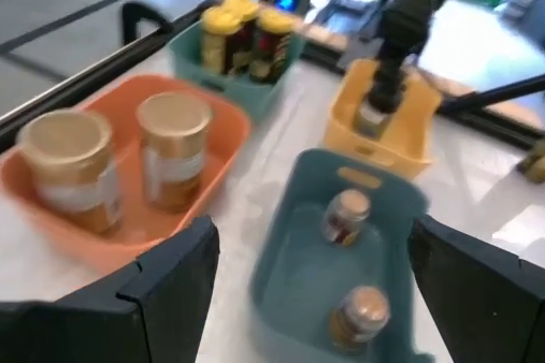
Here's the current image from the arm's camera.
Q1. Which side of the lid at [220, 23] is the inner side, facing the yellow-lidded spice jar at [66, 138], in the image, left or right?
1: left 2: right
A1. 1

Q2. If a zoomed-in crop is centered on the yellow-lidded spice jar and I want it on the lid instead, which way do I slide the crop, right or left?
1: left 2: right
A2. 2

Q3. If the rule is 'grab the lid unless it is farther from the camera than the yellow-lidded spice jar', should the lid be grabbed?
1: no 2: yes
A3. 1

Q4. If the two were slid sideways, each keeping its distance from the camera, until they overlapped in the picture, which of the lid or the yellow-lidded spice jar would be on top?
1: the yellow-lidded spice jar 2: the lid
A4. 1

